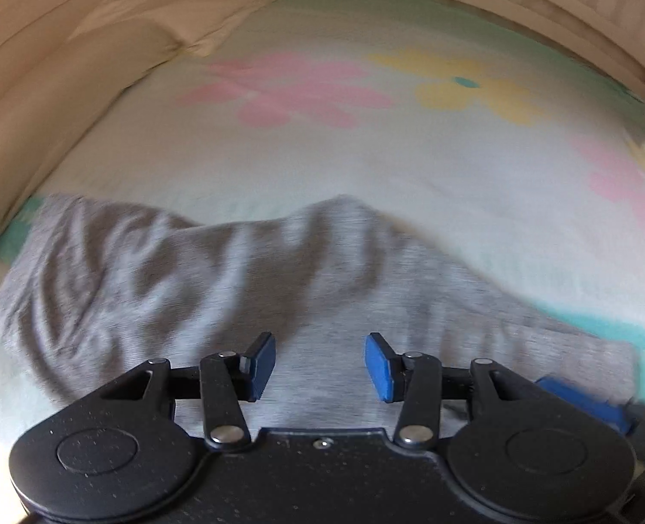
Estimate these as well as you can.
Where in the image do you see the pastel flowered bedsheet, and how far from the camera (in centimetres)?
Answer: (363, 157), 29.6 cm
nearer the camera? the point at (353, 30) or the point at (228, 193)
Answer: point at (228, 193)
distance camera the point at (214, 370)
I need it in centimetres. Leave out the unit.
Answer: 8.9
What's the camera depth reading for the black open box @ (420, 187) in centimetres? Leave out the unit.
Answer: No black open box visible
